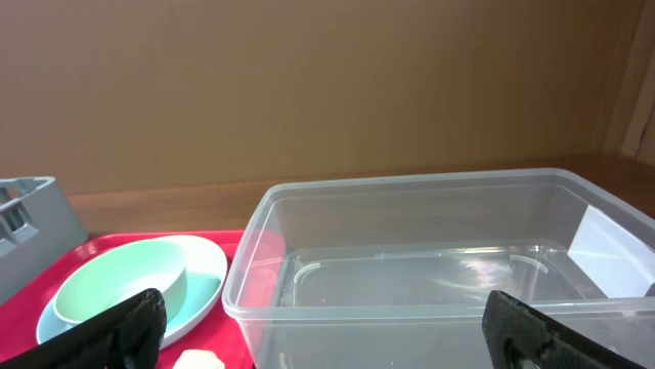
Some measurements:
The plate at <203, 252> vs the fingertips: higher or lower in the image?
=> Higher.
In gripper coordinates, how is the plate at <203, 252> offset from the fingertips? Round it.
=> Left 15 cm / down 17 cm / forward 26 cm.
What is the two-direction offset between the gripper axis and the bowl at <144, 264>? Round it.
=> Left 21 cm / down 17 cm.
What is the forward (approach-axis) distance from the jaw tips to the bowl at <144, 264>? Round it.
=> ~23 cm.
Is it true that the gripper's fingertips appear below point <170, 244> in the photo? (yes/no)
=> Yes.
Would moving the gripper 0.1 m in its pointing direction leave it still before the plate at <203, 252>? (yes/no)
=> Yes.
